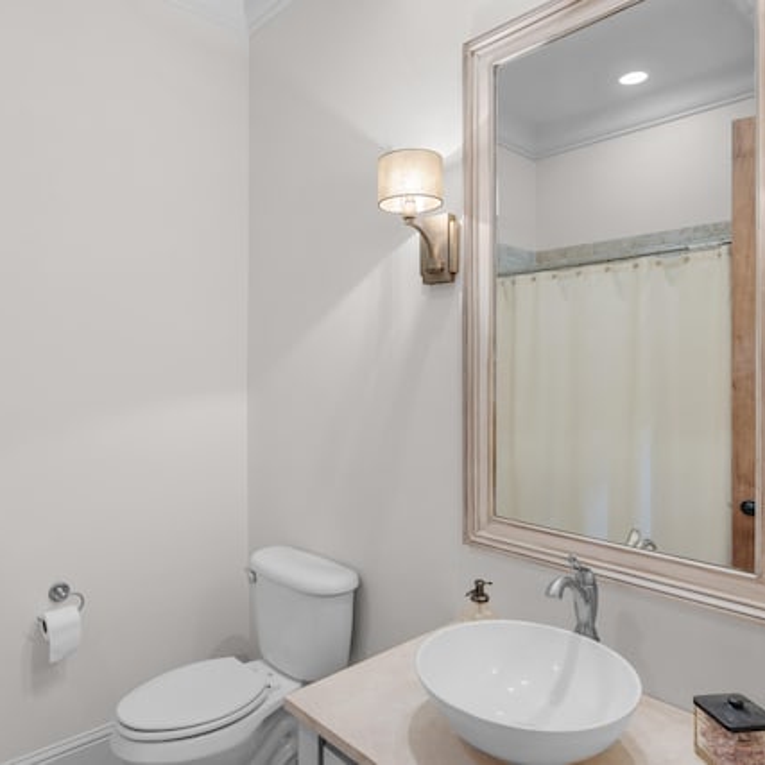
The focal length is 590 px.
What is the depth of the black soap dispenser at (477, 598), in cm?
134.3
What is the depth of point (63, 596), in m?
1.797
